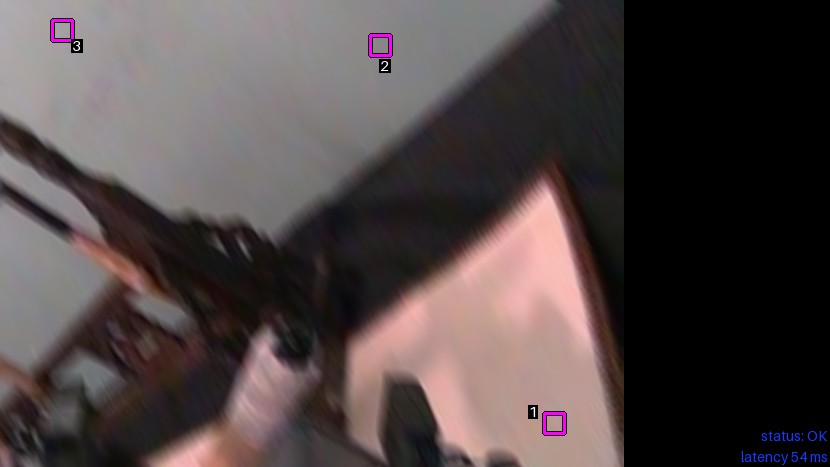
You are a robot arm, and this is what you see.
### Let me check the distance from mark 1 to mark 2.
24.5 cm

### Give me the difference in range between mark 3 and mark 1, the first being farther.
20.2 cm

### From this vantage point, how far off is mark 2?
40.8 cm

